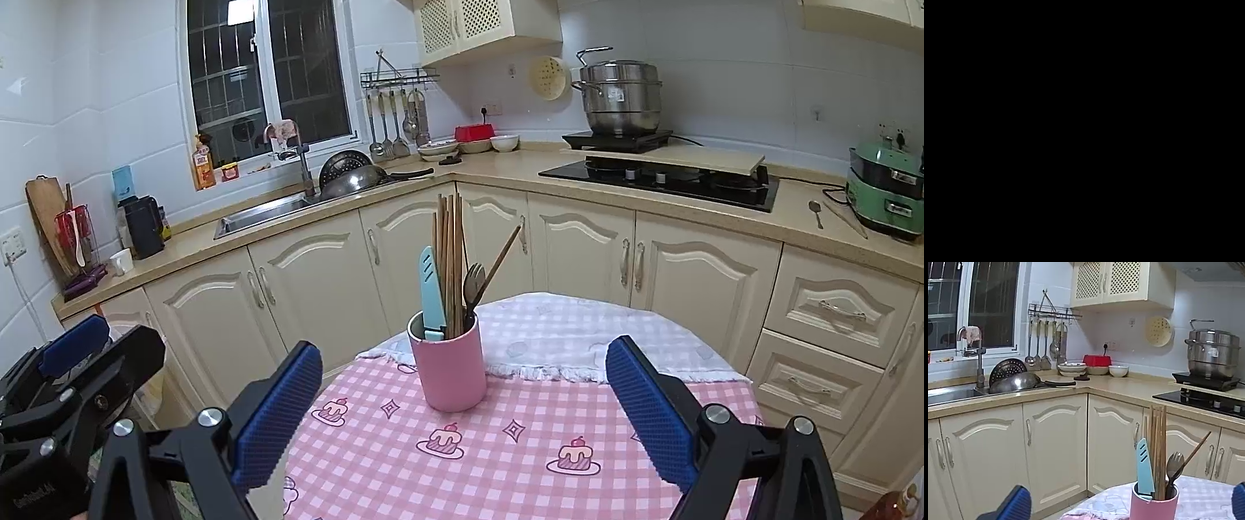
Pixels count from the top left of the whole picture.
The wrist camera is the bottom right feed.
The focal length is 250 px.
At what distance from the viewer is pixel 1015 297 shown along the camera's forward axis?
177.1 centimetres

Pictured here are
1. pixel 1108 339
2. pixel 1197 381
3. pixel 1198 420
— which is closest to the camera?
pixel 1198 420

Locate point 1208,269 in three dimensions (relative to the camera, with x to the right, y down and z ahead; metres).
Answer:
(0.665, -0.728, 1.226)

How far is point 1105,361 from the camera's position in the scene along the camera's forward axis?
6.660 feet

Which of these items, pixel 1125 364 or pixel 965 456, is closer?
pixel 965 456

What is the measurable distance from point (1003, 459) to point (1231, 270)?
158.6cm

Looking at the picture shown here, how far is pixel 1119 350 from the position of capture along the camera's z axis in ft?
6.714

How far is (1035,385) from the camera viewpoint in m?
1.404

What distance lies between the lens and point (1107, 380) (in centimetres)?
177.2

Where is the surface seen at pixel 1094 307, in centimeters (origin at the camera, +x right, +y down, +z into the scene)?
(4.4, -64.3, 187.9)

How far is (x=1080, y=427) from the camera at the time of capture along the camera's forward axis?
1.522m

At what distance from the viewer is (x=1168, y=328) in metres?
1.656

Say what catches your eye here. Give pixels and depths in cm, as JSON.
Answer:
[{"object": "pink cup", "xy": [1152, 519], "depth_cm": 36.2}, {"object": "hob", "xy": [1231, 406], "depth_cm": 98.4}, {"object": "sink", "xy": [947, 394], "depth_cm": 129.7}, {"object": "steel pot", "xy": [1212, 354], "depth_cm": 112.2}]

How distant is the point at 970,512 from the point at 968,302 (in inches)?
51.26

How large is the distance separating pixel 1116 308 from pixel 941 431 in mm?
1481

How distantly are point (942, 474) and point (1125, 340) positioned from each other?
1593mm

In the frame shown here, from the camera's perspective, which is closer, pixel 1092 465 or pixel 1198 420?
pixel 1198 420

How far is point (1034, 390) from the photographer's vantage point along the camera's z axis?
4.414 ft
